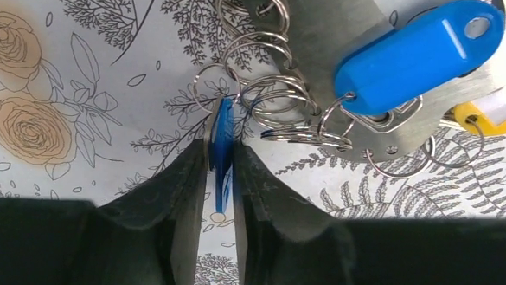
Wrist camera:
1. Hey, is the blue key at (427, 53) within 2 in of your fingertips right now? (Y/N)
N
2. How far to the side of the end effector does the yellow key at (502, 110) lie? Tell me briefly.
3.7 in right or so.
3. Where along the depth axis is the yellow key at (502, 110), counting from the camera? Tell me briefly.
That's 4.8 in.
